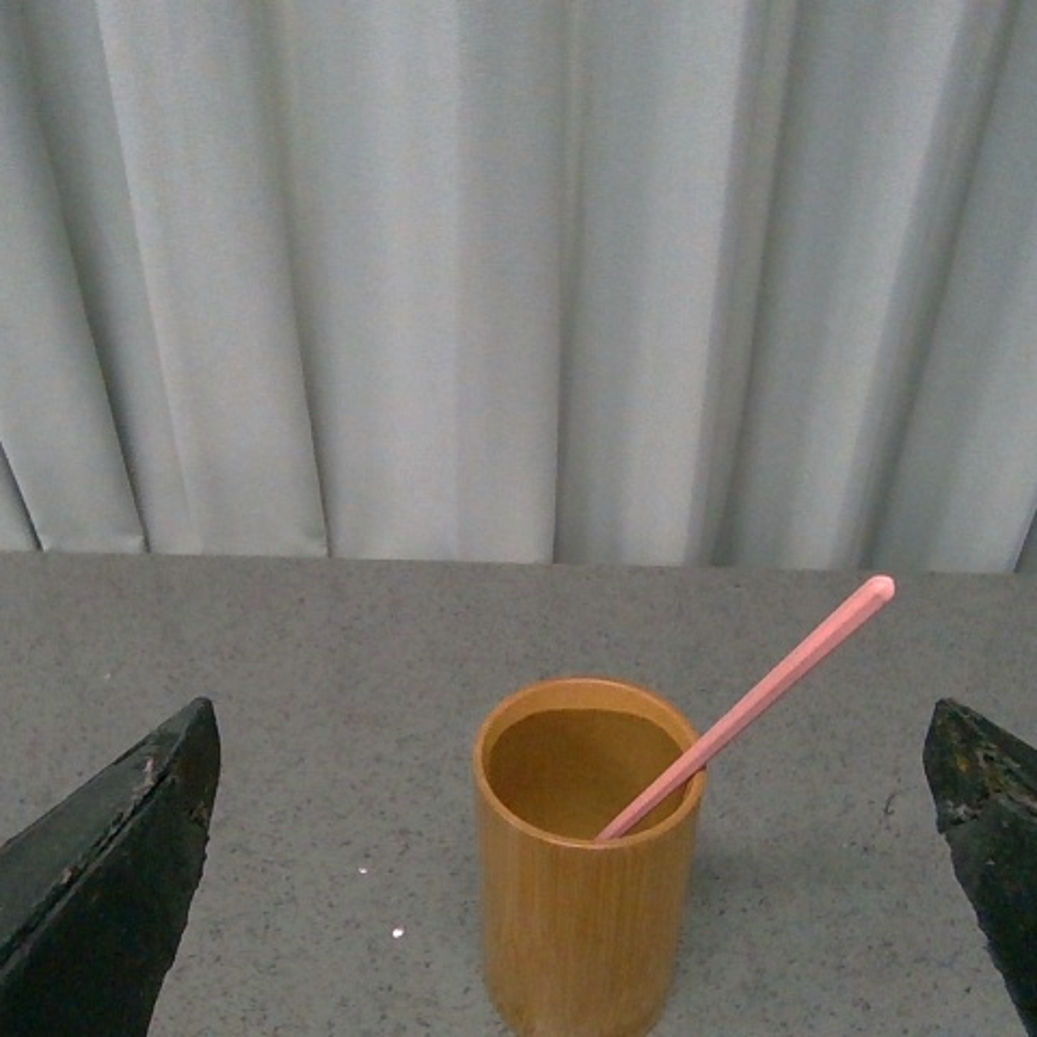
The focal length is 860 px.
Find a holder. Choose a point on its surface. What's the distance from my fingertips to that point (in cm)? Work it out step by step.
Where the fingertips would meet: at (552, 722), depth ≈ 10.0 cm
Holder: at (586, 858), depth ≈ 27.7 cm
Ahead = object depth − fingertip depth = 27.7 − 10.0 = 17.7 cm
Right of the fingertips ≈ 2.5 cm
Down from the fingertips ≈ 8.4 cm
Total distance = √(ahead² + right² + down²) = √(17.7² + 2.5² + 8.4²) = 19.8 cm
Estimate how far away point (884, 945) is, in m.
0.377
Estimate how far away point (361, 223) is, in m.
0.539
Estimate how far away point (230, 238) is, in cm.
52.5
